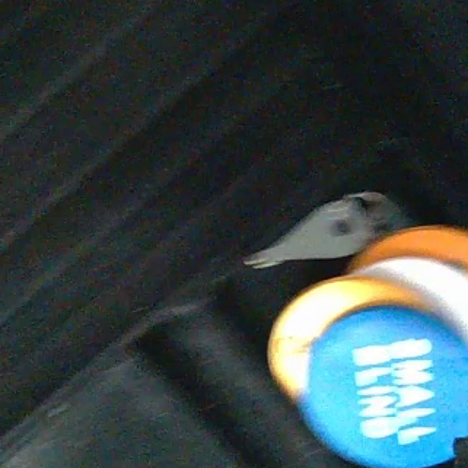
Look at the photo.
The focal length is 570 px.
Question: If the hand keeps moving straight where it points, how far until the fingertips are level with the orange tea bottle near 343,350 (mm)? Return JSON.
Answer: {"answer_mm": null}

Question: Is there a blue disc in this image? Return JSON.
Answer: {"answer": true}

